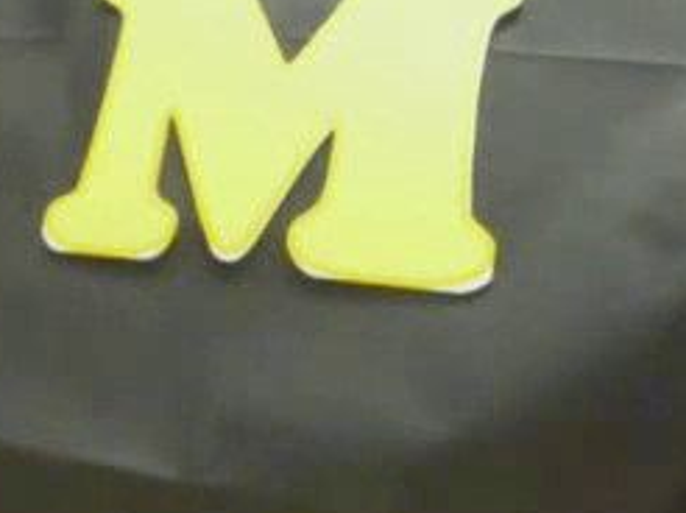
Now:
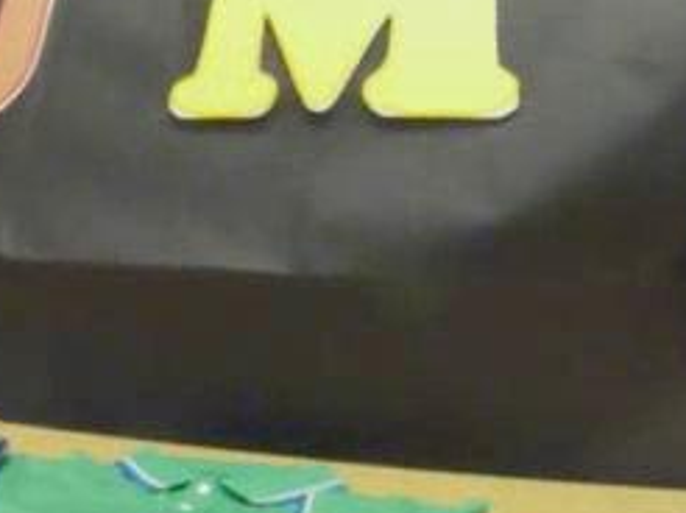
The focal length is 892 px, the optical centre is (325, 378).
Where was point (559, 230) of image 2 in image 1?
[526, 445]
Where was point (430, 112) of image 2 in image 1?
[373, 276]
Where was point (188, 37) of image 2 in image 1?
[73, 136]
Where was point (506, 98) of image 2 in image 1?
[476, 265]
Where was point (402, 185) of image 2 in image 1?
[330, 375]
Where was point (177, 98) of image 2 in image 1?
[51, 221]
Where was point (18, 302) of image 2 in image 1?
out of view
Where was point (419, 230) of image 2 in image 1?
[343, 431]
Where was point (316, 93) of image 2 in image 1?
[226, 232]
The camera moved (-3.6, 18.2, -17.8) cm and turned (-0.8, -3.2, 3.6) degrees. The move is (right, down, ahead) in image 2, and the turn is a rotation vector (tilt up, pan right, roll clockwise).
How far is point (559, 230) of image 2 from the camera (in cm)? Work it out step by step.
In image 1: (526, 445)
Lens distortion: too large to triangulate
Depth by eye ~ 76.1 cm
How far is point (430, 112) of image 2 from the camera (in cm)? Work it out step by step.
In image 1: (373, 276)
Lens distortion: too large to triangulate
Depth by eye ~ 79.0 cm
